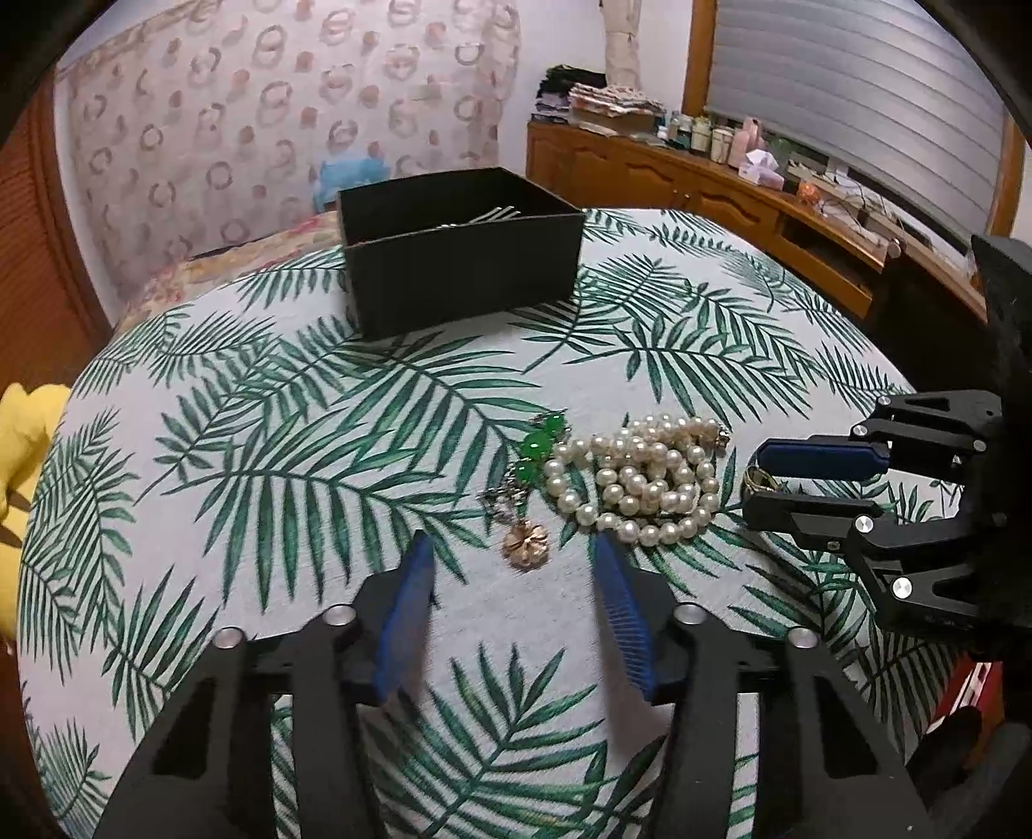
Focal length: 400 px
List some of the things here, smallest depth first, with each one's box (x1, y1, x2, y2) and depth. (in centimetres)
pearl necklace: [542, 414, 730, 548]; 14.6 cm
black box: [337, 168, 584, 340]; 17.0 cm
pink bottle: [728, 117, 765, 169]; 94.6 cm
wooden cabinet: [688, 176, 779, 248]; 95.4 cm
blue plastic bag: [313, 157, 390, 212]; 146.8 cm
wooden cabinet: [527, 123, 688, 208]; 152.4 cm

